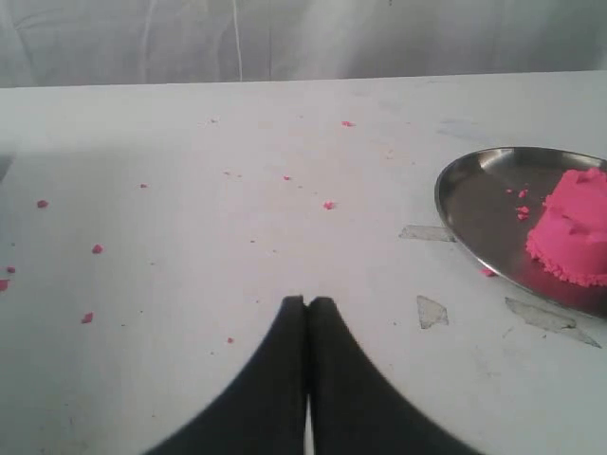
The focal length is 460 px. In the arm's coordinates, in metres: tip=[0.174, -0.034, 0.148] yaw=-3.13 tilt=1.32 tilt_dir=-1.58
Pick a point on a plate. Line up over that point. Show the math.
Plate: at (465, 203)
Spot straight below the gripper: below the image
Offset right in the image ≈ 0.156 m
Offset up in the image ≈ 0.271 m
Image right, in the arm's axes = (cos(yaw), sin(yaw)) = (cos(-3.13), sin(-3.13)) = (-1.000, -0.012)
Image up, in the arm's axes = (-sin(yaw), cos(yaw)) = (0.012, -1.000)
Move = offset right × image right + offset up × image up = 0.156 × (-1.000, -0.012) + 0.271 × (0.012, -1.000) = (-0.153, -0.273) m
New position = tip + move = (0.174, -0.034) + (-0.153, -0.273) = (0.021, -0.307) m
Length of the move = √((-0.153)² + (-0.273)²) = 0.313 m
Lined up before moving (within 0.02 m)? 0.313 ≥ 0.02, so no
